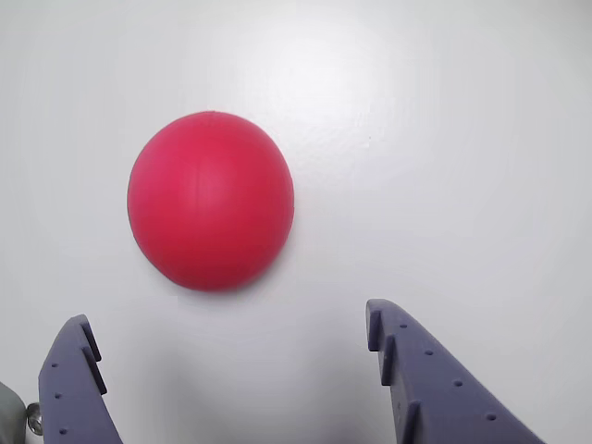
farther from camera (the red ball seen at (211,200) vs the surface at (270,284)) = The surface at (270,284)
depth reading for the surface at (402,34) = 21.9 cm
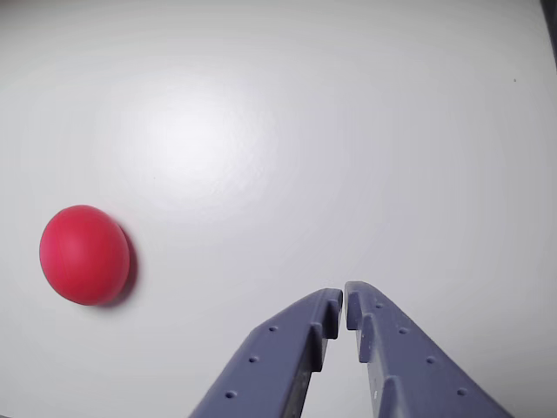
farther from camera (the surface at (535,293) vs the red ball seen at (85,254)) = The surface at (535,293)
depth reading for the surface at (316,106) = 32.0 cm
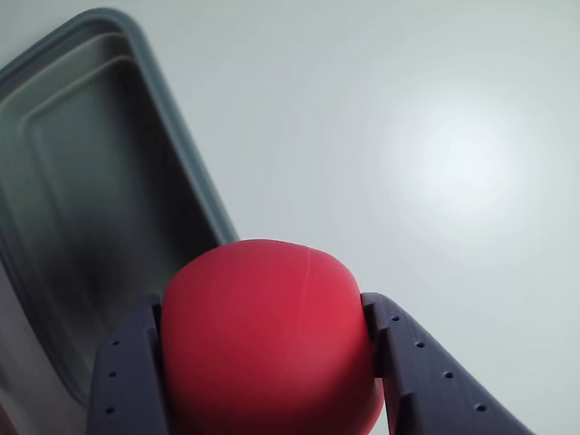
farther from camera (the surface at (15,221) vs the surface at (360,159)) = The surface at (360,159)
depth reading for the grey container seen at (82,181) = 26.4 cm
